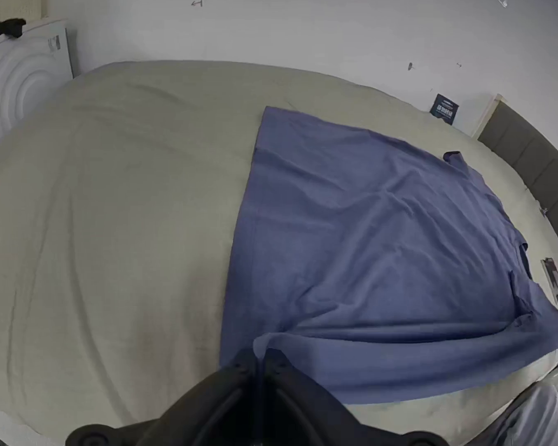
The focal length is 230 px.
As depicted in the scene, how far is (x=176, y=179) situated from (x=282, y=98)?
374mm

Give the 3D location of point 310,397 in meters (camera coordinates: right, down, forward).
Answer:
(0.012, 0.058, 0.064)

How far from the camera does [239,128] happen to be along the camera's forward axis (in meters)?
0.371

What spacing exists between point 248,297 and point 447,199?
39.2 centimetres

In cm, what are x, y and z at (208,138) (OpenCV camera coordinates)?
(-10.5, -13.4, 33.8)

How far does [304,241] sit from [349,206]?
3.43 inches

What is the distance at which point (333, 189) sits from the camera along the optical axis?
299mm

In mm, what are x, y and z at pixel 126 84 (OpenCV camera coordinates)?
(-424, -420, 509)

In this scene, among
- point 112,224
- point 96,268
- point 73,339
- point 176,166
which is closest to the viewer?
point 73,339

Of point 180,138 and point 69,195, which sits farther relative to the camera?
point 180,138

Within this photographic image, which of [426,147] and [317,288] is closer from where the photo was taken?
[317,288]

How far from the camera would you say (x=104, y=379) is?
118 millimetres

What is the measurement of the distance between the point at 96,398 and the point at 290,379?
6.57 inches

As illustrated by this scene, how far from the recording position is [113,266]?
0.182 meters

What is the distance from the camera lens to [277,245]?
0.745 ft

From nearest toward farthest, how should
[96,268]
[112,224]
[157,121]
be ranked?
[96,268] → [112,224] → [157,121]

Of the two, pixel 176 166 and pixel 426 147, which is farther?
pixel 426 147

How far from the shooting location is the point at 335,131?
0.413 m

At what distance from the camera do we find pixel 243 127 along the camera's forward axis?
0.375 meters

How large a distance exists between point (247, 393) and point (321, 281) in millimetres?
144

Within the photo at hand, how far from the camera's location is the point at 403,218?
0.954ft

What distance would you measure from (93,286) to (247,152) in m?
0.259

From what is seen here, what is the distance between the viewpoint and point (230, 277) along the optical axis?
200 mm
